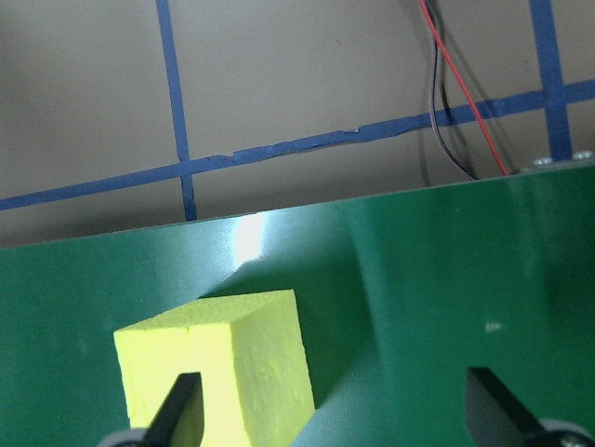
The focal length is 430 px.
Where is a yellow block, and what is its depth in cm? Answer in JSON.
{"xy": [240, 340], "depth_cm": 16.6}
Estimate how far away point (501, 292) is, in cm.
17.9
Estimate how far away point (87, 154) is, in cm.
35.3
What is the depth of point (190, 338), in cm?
16.8
